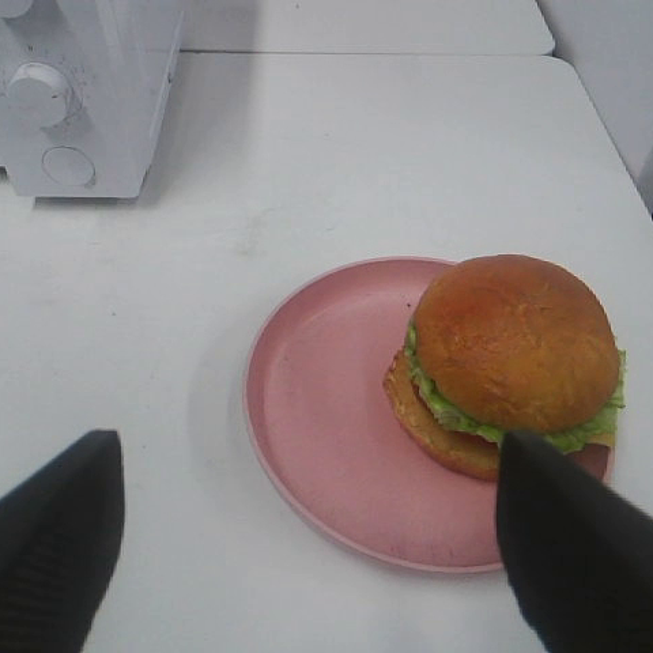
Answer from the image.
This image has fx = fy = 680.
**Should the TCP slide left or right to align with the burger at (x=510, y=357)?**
Right

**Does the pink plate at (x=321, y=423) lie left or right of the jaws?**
Right

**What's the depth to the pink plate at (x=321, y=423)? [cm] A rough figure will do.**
~40 cm

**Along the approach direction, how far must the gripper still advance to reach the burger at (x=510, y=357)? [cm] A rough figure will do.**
~18 cm

